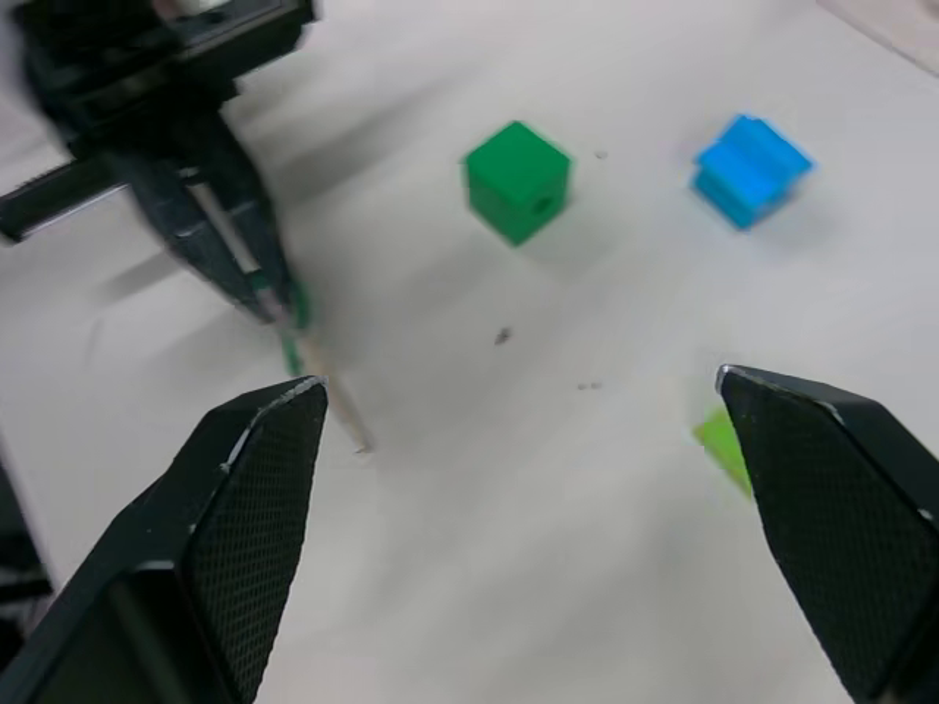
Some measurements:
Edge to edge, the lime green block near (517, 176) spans 3.8 cm.
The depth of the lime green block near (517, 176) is 20.8 cm.
